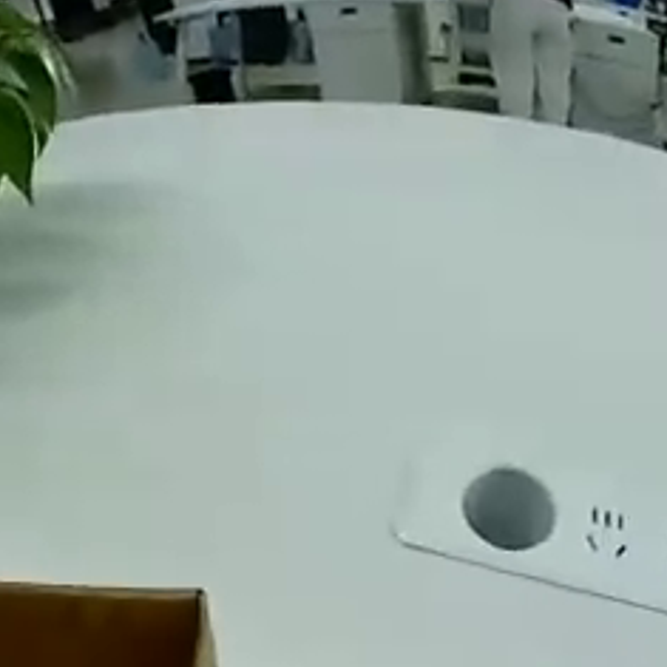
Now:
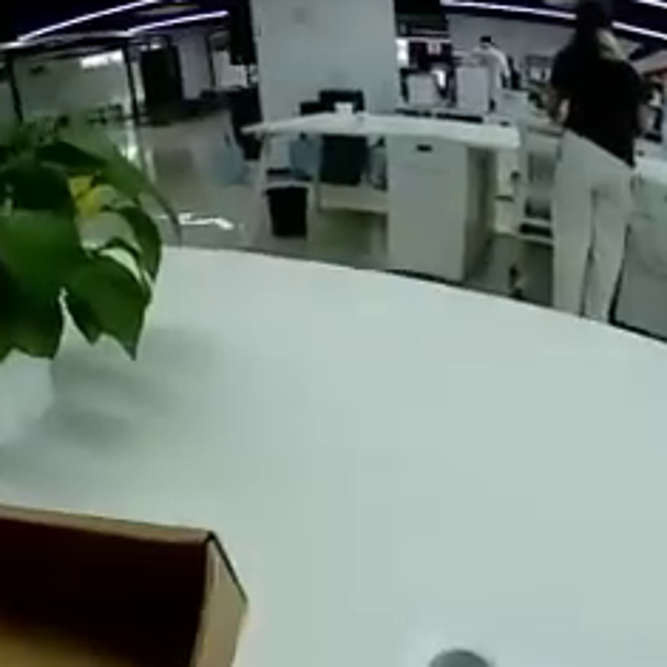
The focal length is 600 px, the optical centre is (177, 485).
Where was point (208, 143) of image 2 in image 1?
[124, 47]
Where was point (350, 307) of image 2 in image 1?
[287, 135]
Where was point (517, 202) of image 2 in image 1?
[453, 58]
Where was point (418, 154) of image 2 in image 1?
[343, 18]
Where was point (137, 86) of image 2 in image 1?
[44, 6]
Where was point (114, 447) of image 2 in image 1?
[38, 310]
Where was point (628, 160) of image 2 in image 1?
[565, 0]
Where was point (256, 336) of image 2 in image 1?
[184, 174]
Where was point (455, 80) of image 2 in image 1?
out of view
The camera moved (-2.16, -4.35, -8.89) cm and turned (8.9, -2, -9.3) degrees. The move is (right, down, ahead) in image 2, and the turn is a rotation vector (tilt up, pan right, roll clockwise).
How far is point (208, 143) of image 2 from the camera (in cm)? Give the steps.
Same point in image 1: (124, 47)
Lens distortion: too large to triangulate
Depth ≈ 459.8 cm
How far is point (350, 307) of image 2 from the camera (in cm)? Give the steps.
Same point in image 1: (287, 135)
Lens distortion: too large to triangulate
Depth ≈ 69.5 cm
